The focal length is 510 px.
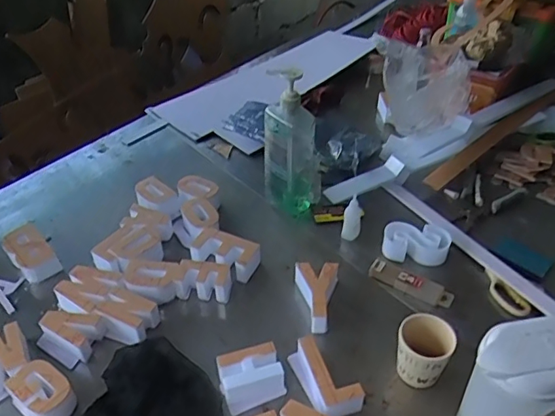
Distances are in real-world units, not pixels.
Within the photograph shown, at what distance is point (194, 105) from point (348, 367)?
81.6 centimetres

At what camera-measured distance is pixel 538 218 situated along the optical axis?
0.981 metres

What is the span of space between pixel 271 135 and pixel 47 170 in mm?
583

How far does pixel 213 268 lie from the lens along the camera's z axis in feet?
2.802

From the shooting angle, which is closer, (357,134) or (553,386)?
(553,386)

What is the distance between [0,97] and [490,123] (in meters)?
1.605

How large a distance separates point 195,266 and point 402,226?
37.2 centimetres

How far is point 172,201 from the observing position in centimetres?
102.2

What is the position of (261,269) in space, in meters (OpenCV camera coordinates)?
(-0.029, 0.110, 0.912)

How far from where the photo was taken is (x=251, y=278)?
896 millimetres

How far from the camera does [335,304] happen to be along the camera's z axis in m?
0.837

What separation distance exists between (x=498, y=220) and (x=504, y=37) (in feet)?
1.496

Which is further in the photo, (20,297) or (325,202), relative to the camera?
(325,202)

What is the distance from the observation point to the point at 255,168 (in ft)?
3.712

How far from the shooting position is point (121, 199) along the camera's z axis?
1104 mm

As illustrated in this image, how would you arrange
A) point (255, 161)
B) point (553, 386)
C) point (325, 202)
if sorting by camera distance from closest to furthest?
point (553, 386), point (325, 202), point (255, 161)

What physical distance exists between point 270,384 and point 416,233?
385 mm

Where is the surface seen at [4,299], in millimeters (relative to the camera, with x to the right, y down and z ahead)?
(-460, 155, 862)

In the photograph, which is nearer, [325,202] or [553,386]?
[553,386]

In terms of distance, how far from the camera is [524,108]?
1146 mm

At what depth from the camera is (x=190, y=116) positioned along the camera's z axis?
4.280ft

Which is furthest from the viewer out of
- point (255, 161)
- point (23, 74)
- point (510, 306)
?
point (23, 74)

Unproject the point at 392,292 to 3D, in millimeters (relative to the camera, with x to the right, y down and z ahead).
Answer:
(196, 144, 873)
